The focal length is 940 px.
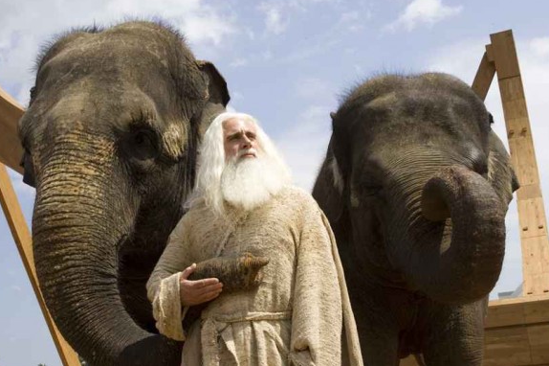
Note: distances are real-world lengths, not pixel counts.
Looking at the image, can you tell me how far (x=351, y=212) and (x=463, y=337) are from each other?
3.18 feet

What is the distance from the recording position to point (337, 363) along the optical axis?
3093 millimetres

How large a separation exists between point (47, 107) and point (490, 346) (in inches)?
149

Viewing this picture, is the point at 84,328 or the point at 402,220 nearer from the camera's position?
the point at 84,328

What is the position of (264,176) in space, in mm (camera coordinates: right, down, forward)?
(-36, -22, 3371)

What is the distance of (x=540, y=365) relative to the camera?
6.43 m

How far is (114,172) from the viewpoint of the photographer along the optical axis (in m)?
3.94

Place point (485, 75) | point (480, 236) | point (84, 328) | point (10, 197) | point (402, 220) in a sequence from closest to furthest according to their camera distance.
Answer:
1. point (84, 328)
2. point (480, 236)
3. point (402, 220)
4. point (10, 197)
5. point (485, 75)

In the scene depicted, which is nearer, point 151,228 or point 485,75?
point 151,228

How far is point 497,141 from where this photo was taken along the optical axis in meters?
5.93

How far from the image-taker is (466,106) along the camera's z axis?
5537 mm

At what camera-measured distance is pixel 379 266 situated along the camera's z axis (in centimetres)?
536

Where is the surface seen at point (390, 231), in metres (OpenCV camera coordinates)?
(0.62, 0.26, 5.01)

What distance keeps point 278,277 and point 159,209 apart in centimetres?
129

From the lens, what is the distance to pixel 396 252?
4.91m

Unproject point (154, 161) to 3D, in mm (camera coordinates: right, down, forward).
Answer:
(-538, -96, 4226)

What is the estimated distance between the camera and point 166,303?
123 inches

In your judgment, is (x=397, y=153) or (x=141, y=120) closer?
(x=141, y=120)

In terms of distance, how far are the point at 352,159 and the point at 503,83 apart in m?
3.02

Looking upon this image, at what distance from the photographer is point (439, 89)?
561 centimetres

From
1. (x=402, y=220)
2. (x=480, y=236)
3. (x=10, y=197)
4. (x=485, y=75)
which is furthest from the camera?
(x=485, y=75)

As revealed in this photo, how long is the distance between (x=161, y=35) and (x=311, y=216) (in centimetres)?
186

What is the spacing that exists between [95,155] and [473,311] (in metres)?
2.66
